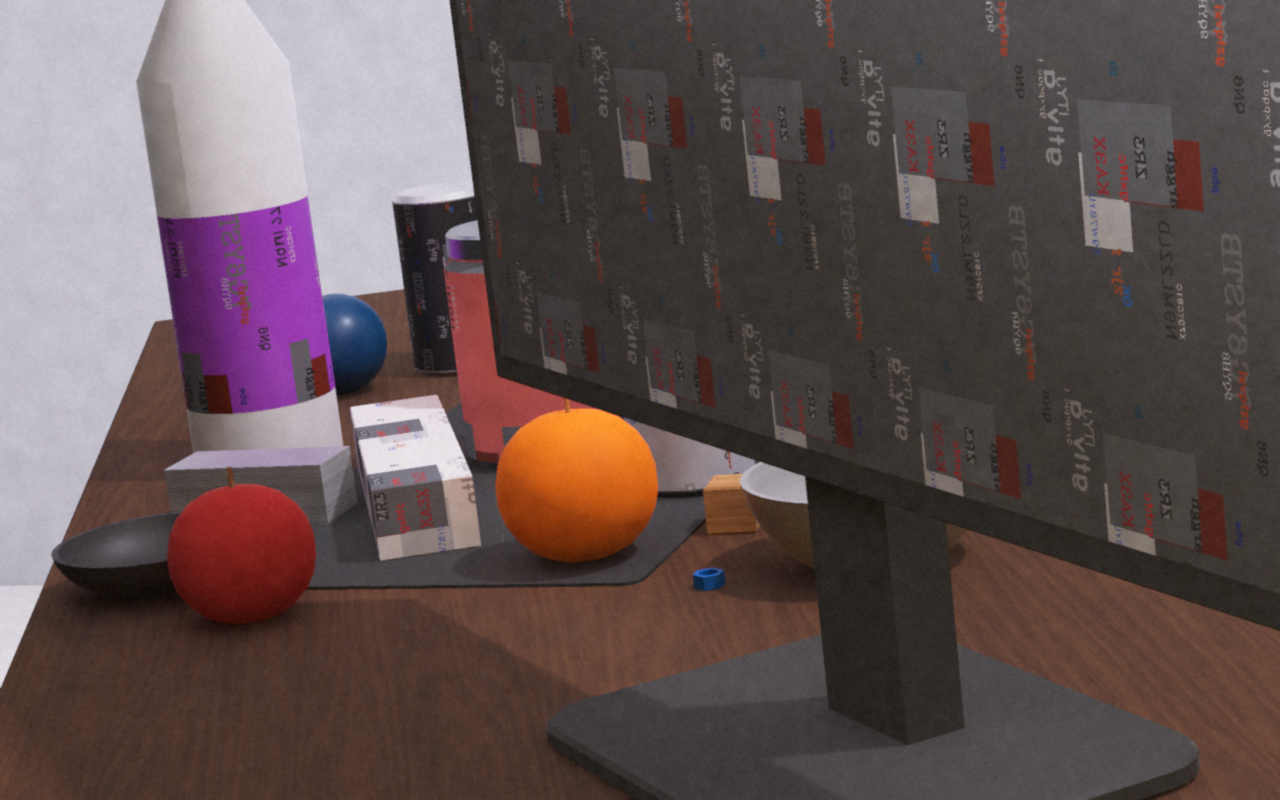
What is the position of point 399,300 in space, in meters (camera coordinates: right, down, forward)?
(-0.189, -0.078, 2.074)

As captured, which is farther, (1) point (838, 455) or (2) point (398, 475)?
(2) point (398, 475)

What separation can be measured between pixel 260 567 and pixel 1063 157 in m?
0.543

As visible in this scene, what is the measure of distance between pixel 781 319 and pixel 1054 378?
0.167 metres

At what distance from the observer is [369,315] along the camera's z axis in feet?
5.642

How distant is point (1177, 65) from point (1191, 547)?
141mm

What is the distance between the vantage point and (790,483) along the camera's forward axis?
1.256 meters

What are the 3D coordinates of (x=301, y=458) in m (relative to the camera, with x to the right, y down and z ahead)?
(-0.181, 0.031, 1.415)

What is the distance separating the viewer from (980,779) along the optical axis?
0.916 metres

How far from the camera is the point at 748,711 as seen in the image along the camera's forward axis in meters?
1.012

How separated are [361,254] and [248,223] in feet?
10.311

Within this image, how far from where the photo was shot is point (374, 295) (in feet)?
6.924

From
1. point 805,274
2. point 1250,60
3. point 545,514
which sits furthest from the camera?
point 545,514

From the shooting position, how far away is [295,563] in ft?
4.010

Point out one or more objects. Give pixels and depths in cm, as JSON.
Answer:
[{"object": "cube", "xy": [727, 507], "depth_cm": 129.4}, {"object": "box", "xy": [414, 478], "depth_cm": 131.9}]

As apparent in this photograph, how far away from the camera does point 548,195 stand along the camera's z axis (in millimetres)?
1116

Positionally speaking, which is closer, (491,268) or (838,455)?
(838,455)

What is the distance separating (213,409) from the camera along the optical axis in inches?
60.06
